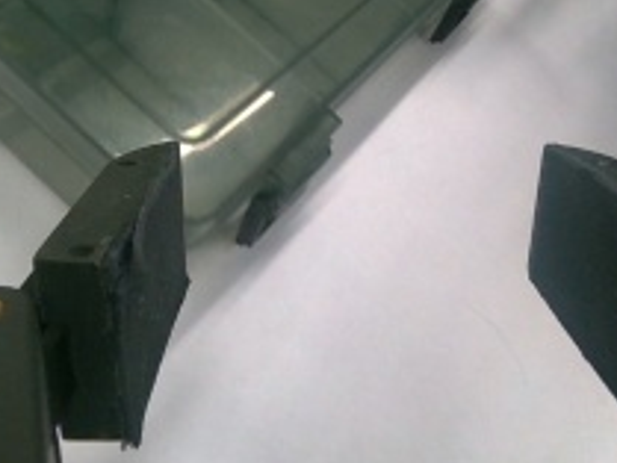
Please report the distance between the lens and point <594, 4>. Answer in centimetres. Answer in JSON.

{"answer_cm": 29}

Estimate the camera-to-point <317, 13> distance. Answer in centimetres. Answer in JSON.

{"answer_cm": 20}

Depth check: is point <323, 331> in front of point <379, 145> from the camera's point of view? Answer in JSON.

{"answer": true}

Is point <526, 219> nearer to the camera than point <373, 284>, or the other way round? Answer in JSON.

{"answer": "point <373, 284>"}

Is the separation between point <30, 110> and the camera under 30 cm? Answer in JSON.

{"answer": true}

